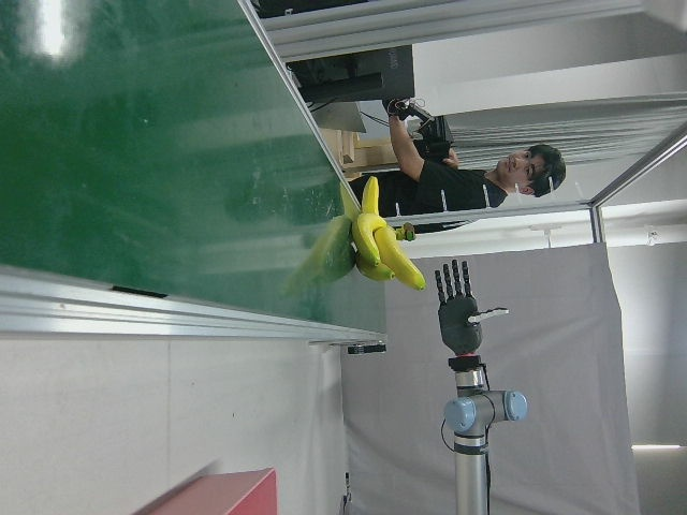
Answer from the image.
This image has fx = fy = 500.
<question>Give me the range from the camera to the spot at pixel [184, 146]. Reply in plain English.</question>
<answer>The estimated depth of the spot at pixel [184, 146] from the camera is 29 centimeters.</answer>
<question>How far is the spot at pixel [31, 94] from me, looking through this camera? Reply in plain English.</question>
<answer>The spot at pixel [31, 94] lies at roughly 17 centimeters from the camera.</answer>
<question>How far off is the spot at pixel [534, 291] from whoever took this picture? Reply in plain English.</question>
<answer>The depth at the spot at pixel [534, 291] is 168 centimeters.</answer>
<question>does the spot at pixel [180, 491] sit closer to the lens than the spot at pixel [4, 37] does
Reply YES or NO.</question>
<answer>NO</answer>
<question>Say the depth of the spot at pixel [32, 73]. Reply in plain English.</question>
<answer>The spot at pixel [32, 73] is at a depth of 18 centimeters.</answer>
